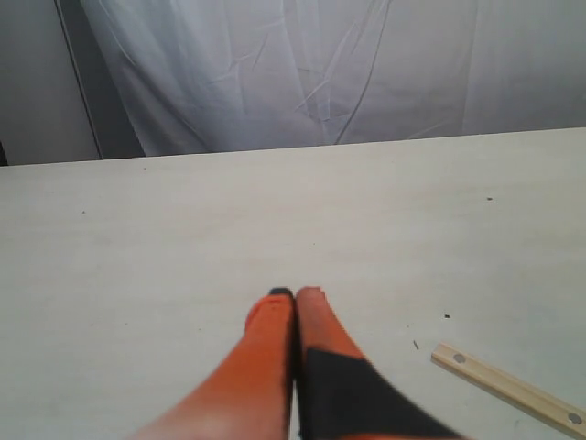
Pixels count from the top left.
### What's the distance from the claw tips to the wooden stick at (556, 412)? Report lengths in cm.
around 26.9 cm

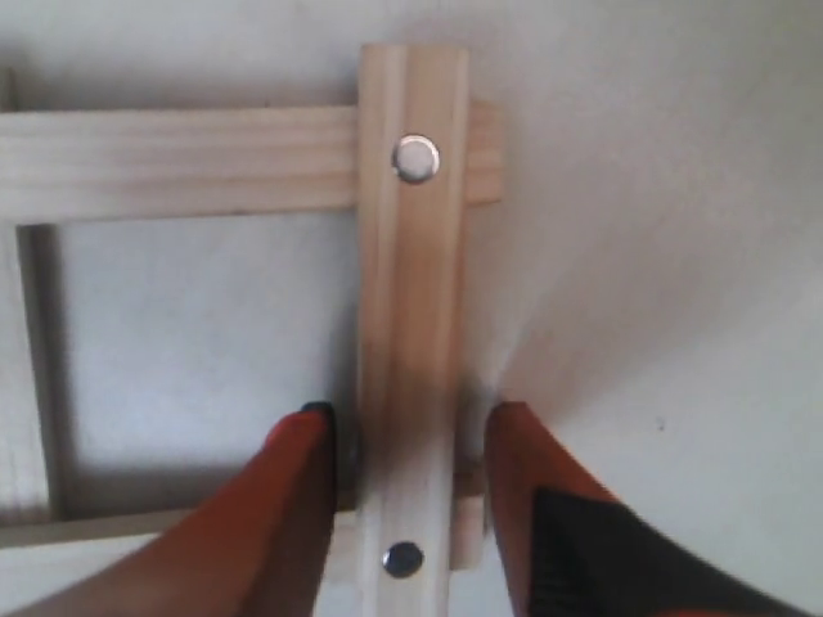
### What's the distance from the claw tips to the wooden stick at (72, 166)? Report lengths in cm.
around 7.6 cm

